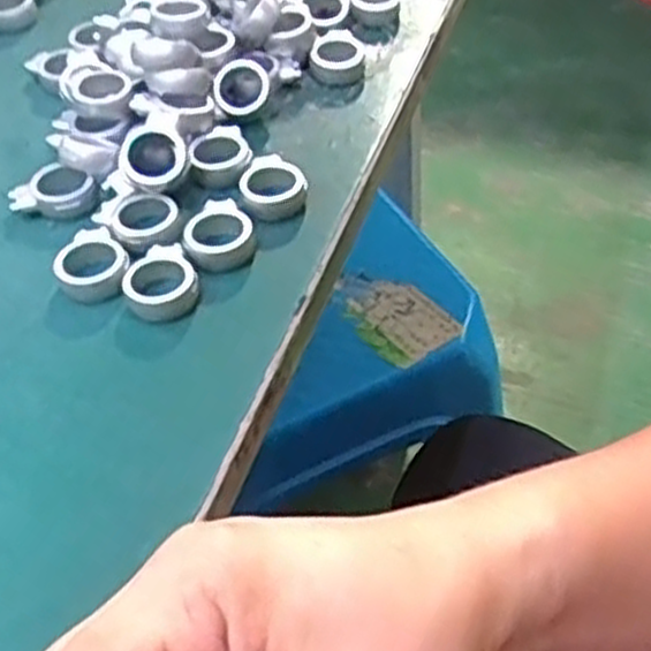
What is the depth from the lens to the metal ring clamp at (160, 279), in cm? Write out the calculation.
Opposite edges: (121, 284), (199, 284)
Physical size across the view ~ 2.9 cm
Size in the image = 199 - 121 = 78 px
Focal length ~ 910 px
Depth = focal length * physical size / size in the image = 910 * 2.9 / 78 = 33.8 cm
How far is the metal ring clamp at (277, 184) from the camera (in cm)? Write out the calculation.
Opposite edges: (238, 187), (308, 187)
Physical size across the view ~ 2.8 cm
Size in the image = 308 - 238 = 70 px
Depth = focal length * physical size / size in the image = 910 * 2.8 / 70 = 36.4 cm
